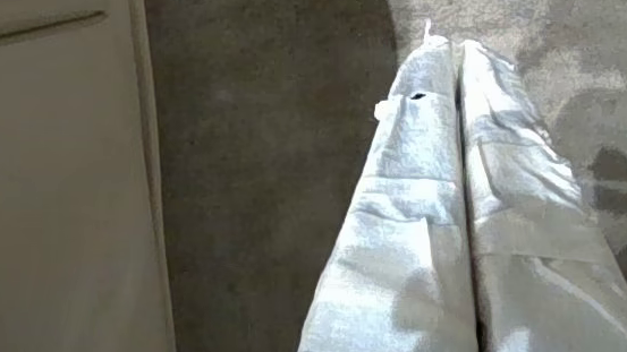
Input: The spot at pixel column 344, row 173 — depth?
Output: 0.523 meters
Input: What's the camera depth reading for the spot at pixel column 159, row 219?
Output: 0.378 meters
Input: What's the straight distance from the spot at pixel column 231, row 35 over to the spot at pixel column 337, row 7?
Output: 0.075 meters
Input: For the log: distance between the spot at pixel column 344, row 173 and the spot at pixel column 217, row 307?
Output: 0.143 meters
Input: Tell me if the spot at pixel column 337, row 7 is farther away than the spot at pixel column 217, row 307.
Output: No
Input: Between the spot at pixel column 253, row 116 and the spot at pixel column 328, row 48, how far is it?
Output: 0.072 meters
